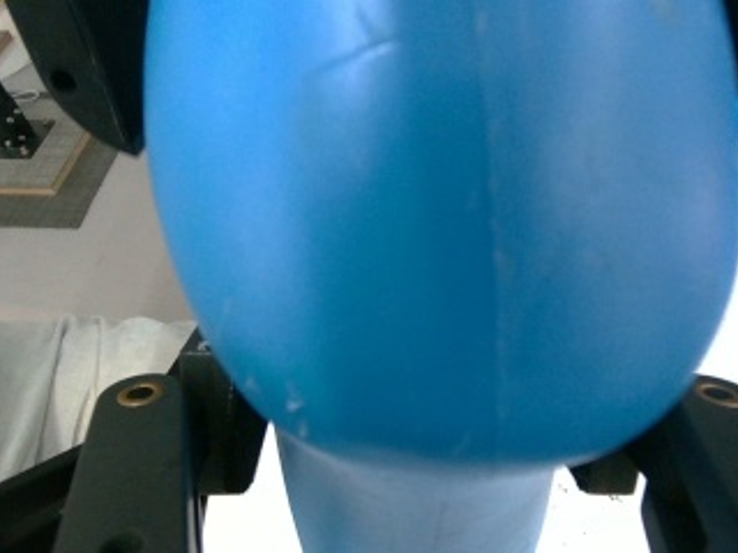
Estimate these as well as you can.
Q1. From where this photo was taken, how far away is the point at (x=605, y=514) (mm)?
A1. I'd estimate 249 millimeters.

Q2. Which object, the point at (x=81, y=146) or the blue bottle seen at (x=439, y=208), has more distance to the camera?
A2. That would be the point at (x=81, y=146).

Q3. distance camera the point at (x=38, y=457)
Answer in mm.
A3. Close to 392 millimeters.

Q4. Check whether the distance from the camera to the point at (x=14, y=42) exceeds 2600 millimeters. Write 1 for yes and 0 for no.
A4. 0

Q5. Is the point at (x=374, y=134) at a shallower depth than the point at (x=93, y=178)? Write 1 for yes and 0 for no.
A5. 1

